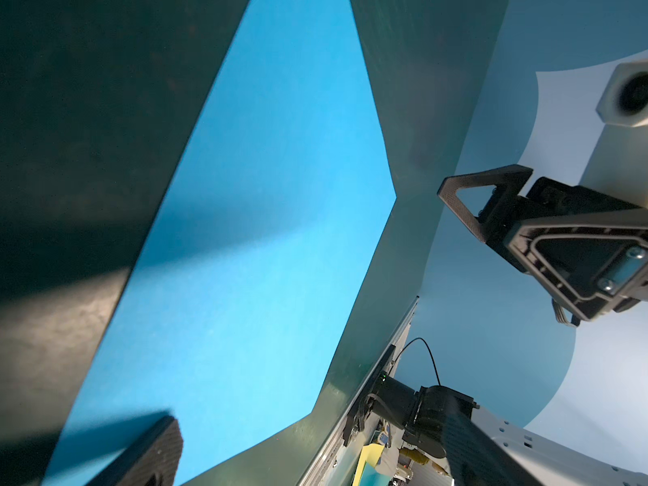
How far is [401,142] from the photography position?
20.6 cm

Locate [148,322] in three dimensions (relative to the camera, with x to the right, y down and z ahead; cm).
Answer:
(-4.9, 2.1, 7.2)

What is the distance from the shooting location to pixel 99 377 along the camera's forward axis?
0.212 ft

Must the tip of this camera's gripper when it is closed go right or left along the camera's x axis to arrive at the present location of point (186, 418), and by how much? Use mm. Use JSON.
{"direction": "left", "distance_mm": 48}

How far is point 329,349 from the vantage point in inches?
8.41

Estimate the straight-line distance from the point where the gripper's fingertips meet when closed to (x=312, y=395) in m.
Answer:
0.134

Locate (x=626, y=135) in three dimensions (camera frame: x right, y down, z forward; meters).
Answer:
(0.199, -0.066, 0.190)

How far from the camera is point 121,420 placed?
7.3cm

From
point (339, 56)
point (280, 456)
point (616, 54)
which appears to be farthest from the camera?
point (616, 54)

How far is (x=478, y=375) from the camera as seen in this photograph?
65.3cm

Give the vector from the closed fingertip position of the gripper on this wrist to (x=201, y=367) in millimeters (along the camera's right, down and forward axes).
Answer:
(-41, -12, 3)

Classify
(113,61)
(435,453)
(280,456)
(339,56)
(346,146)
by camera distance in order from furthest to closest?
(435,453) → (280,456) → (346,146) → (339,56) → (113,61)

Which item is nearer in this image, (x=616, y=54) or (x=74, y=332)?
(x=74, y=332)

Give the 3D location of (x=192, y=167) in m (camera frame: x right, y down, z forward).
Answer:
(-0.035, -0.018, 0.070)

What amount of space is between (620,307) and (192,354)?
249mm

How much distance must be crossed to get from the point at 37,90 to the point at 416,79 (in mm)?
201

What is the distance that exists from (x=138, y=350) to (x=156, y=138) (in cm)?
5.3

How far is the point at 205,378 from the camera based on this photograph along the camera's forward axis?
98 mm

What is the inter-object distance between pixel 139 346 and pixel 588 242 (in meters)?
0.258

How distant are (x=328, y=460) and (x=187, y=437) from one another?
12.63 inches

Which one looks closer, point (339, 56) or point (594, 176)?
point (339, 56)

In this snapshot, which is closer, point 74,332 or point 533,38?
point 74,332

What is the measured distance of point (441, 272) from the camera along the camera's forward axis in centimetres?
64.2

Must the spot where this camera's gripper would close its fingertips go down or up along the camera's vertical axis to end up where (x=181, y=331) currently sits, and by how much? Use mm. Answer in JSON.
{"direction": "up", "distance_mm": 29}

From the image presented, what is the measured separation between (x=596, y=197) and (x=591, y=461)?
13.81 inches

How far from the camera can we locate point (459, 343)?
2.160 feet

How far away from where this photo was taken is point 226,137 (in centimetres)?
7.6
